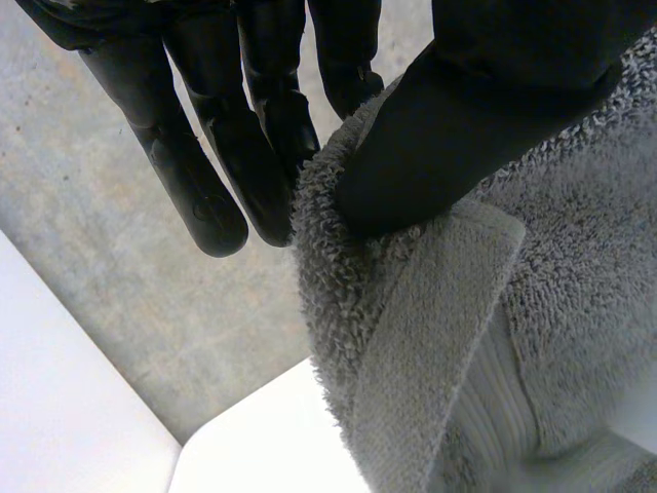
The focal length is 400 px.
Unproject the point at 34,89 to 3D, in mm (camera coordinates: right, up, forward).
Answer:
(-434, 236, 588)

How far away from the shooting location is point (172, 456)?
67.1 centimetres

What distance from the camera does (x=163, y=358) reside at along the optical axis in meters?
0.693

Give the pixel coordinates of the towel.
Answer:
(431,340)

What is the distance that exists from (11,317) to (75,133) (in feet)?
0.923

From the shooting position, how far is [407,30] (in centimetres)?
66.0

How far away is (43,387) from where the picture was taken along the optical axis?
518mm

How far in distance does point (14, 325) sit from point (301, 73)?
549 millimetres

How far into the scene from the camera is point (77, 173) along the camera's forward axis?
61.8 cm

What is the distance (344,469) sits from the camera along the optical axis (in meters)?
0.504

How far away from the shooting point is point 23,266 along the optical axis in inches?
24.17

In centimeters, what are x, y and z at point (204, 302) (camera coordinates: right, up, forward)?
(-21.3, -9.0, 68.7)

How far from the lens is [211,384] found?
71.5 centimetres

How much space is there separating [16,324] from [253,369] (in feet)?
1.172

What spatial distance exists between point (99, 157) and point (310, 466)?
55.0 cm

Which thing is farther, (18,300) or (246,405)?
(246,405)

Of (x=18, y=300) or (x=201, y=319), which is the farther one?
(x=201, y=319)
